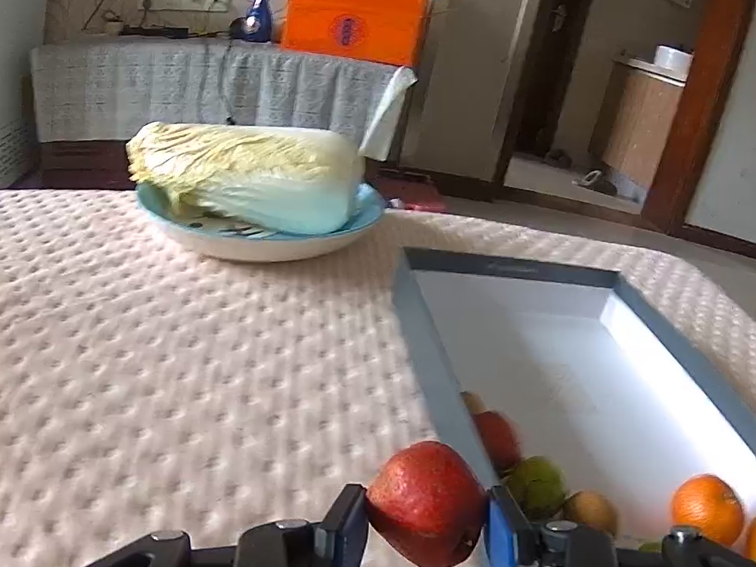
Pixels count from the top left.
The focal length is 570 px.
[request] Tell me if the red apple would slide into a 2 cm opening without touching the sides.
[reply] No
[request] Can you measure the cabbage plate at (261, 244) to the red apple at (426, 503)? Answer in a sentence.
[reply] distance from the cabbage plate to the red apple is roughly 27.7 cm
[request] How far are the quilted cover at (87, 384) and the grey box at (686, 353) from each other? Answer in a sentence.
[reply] The real-world distance between the quilted cover and the grey box is approximately 35.4 cm.
